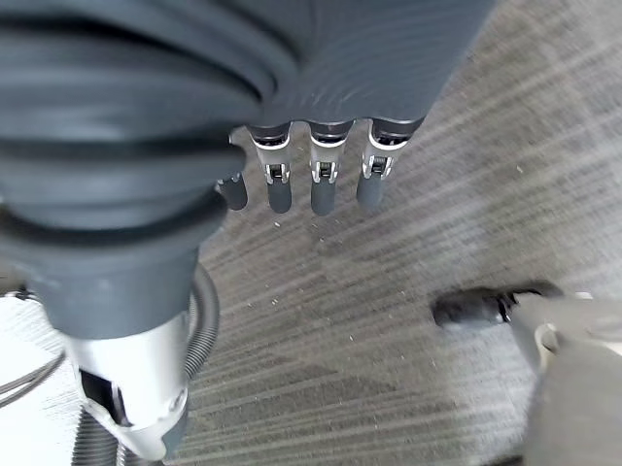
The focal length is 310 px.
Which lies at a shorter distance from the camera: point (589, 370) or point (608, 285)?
point (589, 370)
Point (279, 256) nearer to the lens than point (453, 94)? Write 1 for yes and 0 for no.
0
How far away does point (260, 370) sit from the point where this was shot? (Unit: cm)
67.5 centimetres
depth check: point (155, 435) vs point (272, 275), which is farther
point (272, 275)
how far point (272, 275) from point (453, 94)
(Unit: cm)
46.6 centimetres
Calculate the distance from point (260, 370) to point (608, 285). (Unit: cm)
61.9 centimetres
